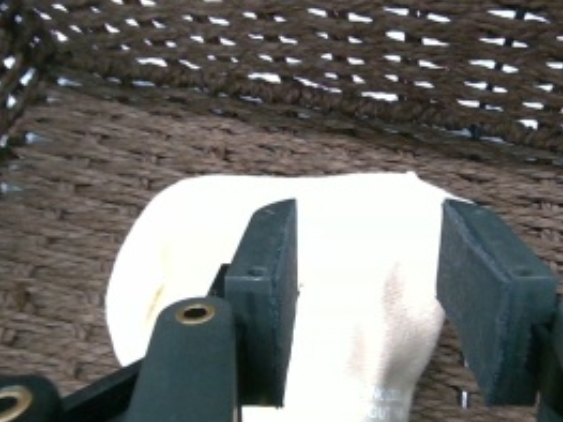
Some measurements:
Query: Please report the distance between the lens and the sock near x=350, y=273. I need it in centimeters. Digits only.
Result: 14.3
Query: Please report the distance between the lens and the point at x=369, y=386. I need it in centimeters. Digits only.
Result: 13.6
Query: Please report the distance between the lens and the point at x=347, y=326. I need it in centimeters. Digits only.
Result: 14.1
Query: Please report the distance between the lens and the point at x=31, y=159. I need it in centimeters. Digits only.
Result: 19.7
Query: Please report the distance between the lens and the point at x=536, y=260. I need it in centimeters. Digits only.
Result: 7.2
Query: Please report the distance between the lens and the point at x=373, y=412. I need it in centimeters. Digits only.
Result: 13.4
